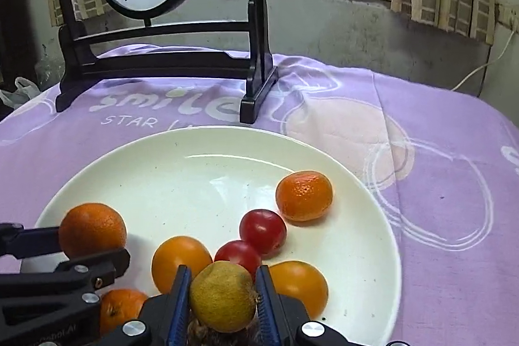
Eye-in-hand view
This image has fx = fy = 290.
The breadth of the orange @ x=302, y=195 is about 4.2 cm.
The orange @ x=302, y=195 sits 19.8 cm from the camera.
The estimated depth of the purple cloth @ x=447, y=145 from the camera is 26.1 cm.
